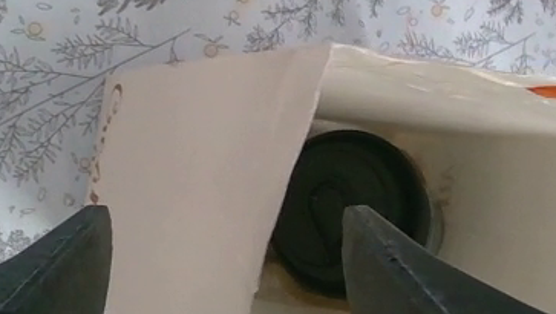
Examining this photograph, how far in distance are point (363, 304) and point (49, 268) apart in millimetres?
58

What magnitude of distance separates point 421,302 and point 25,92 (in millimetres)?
330

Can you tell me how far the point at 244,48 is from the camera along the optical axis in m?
0.42

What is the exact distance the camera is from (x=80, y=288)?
0.12 meters

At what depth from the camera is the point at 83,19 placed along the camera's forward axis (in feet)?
1.25

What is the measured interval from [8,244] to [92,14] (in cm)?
14.3

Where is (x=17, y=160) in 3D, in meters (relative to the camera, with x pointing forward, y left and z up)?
(0.370, 0.150, -0.002)

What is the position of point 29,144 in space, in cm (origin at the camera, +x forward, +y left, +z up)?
(37.3, 14.4, 0.7)

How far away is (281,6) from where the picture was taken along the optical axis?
43.4cm

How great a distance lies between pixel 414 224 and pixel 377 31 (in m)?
0.18

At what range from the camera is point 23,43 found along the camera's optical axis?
0.37 meters

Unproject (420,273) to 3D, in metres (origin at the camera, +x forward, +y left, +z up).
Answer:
(0.103, -0.021, -0.018)

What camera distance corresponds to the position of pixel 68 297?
109mm

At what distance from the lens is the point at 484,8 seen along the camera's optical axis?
504 millimetres

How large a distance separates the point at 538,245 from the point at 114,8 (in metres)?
0.27

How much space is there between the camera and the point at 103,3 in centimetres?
38.6

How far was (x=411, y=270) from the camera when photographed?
0.340ft
